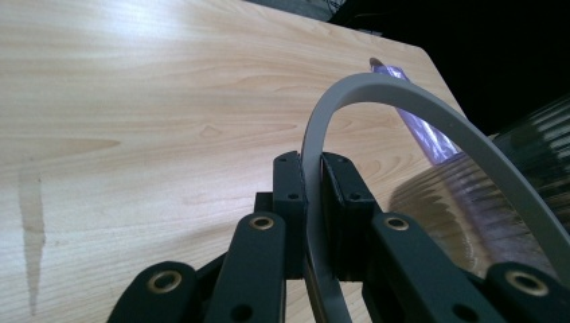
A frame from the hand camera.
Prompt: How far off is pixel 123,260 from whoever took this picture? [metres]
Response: Around 0.183 metres.

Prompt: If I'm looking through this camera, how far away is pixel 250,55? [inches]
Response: 13.2 inches.

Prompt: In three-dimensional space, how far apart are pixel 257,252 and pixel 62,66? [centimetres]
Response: ~23.9 centimetres

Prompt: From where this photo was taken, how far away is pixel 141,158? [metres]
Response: The camera is 0.217 metres from pixel 141,158.

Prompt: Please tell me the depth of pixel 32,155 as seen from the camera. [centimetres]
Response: It's 18.1 centimetres away.

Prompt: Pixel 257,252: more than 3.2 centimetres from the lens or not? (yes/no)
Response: Yes

